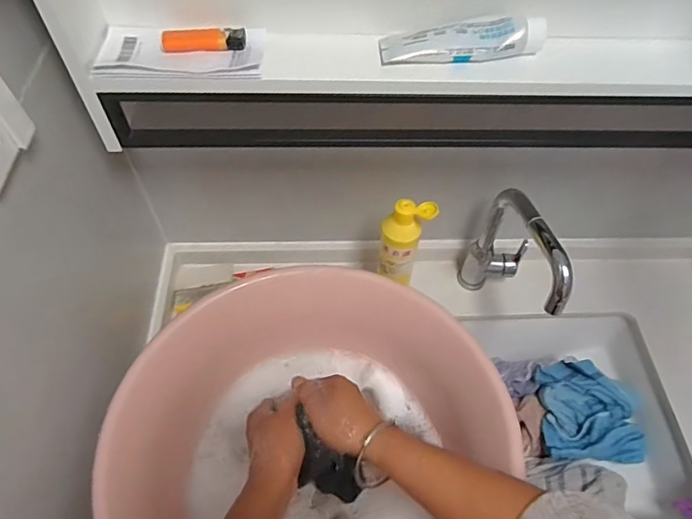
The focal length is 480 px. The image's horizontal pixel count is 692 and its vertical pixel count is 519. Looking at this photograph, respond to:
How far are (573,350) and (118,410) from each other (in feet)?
2.430

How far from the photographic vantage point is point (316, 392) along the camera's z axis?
0.473 m

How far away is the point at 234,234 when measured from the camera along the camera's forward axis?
911 mm

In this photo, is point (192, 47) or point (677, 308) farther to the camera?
point (677, 308)

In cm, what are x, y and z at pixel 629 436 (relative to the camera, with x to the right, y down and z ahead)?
(43.1, 26.9, 70.3)

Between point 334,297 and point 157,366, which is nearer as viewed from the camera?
point 157,366

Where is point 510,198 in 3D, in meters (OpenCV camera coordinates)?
(0.221, -0.079, 0.649)

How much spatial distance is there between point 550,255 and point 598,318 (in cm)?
32.3

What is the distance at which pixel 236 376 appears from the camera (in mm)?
651

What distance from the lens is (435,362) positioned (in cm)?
60.2

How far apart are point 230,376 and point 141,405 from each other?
0.136m

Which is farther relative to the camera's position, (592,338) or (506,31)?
(592,338)

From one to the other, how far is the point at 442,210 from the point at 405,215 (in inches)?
8.48

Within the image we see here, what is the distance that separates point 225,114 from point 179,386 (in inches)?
16.57

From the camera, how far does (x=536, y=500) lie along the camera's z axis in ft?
1.187

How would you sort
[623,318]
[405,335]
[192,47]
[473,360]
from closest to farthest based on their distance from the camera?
[192,47] < [473,360] < [405,335] < [623,318]

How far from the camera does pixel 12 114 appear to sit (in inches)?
16.29

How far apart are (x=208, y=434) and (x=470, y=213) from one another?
0.519m

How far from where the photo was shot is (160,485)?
0.513 m

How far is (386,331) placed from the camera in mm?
632

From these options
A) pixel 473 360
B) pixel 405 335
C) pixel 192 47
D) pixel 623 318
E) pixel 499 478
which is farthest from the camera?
pixel 623 318

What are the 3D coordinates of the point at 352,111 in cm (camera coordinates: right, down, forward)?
(1.2, -22.8, 78.5)

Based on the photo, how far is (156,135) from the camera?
1.856 feet
